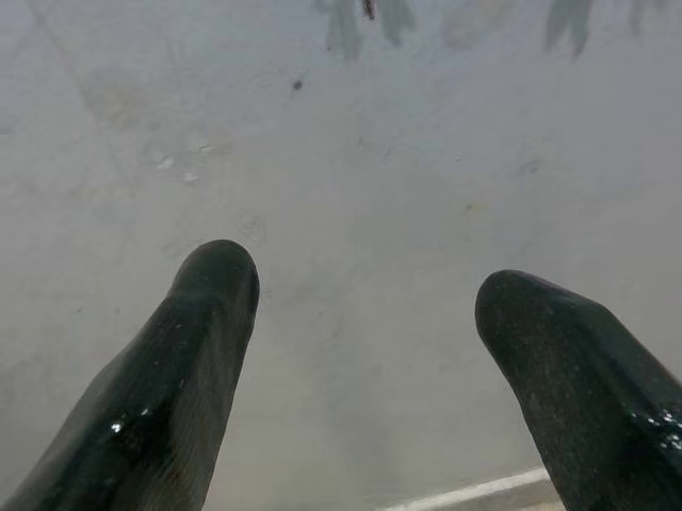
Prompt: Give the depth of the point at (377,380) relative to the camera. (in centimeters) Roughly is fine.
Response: About 60 centimeters from the camera.

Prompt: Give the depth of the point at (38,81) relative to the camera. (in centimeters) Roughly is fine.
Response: About 37 centimeters from the camera.

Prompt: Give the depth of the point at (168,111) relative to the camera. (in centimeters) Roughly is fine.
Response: About 40 centimeters from the camera.

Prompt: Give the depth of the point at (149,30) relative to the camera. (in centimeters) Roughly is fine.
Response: About 36 centimeters from the camera.

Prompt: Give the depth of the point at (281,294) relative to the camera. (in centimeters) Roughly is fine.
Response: About 51 centimeters from the camera.

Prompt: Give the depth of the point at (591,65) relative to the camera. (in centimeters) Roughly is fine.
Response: About 42 centimeters from the camera.

